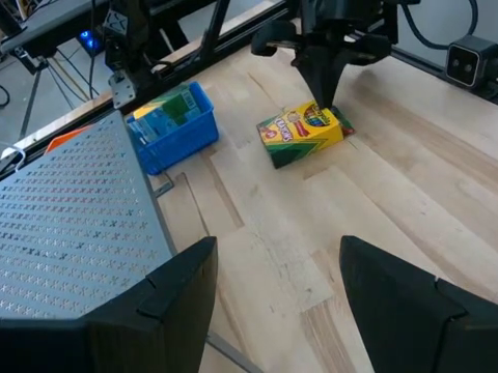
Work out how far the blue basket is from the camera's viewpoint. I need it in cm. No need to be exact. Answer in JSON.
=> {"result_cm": 50}
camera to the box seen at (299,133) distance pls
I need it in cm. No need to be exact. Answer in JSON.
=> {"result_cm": 43}
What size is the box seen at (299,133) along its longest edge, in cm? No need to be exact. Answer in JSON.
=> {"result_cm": 11}
